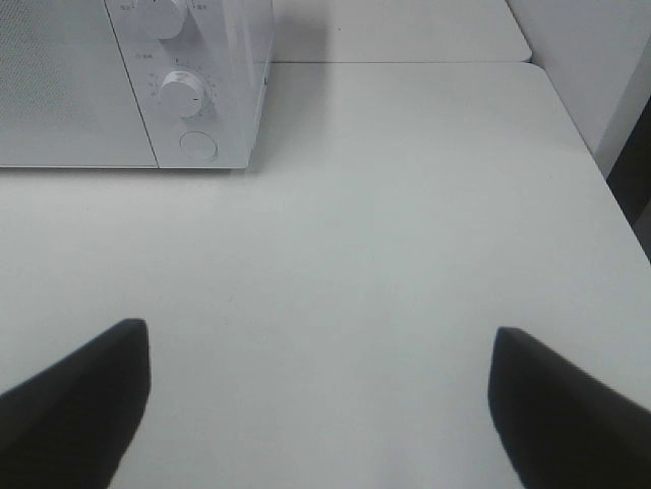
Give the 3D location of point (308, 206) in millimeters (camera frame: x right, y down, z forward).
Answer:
(-17, -19, 499)

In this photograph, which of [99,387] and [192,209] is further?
[192,209]

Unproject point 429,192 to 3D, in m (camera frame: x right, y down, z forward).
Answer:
(0.104, -0.034, 0.510)

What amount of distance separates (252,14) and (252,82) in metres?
0.069

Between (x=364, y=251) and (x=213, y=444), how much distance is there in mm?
201

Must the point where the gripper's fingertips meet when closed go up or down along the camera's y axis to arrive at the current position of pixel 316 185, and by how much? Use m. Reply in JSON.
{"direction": "up", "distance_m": 0.080}

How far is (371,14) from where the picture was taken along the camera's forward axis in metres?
0.787

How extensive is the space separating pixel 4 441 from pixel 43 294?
0.403 metres

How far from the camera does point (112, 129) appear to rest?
490 mm

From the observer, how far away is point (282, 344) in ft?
1.282

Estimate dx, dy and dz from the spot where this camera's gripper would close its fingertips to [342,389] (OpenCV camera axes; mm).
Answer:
(7, 78, 249)

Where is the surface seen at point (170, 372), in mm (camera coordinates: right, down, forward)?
(-34, 32, 110)

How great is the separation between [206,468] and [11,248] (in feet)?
0.932

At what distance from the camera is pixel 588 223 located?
0.477 m

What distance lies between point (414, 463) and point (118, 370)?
28.2cm

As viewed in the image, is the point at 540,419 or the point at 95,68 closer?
the point at 540,419

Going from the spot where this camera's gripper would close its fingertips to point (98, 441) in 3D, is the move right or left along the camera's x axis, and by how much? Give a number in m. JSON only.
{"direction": "left", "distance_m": 0.040}

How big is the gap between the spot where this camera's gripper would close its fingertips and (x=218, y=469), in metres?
0.254

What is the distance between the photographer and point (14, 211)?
0.500 m

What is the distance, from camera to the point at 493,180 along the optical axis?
520 millimetres

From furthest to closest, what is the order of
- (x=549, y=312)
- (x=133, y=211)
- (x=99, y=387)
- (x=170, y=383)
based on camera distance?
(x=133, y=211) > (x=549, y=312) > (x=170, y=383) > (x=99, y=387)

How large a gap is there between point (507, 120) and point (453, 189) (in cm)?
14.3

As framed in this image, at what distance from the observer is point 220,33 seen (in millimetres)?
418

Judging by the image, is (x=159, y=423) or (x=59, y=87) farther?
(x=59, y=87)

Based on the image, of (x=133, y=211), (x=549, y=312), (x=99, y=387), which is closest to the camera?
(x=99, y=387)

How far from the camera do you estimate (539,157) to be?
1.787ft

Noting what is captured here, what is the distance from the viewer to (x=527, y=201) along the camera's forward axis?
499mm
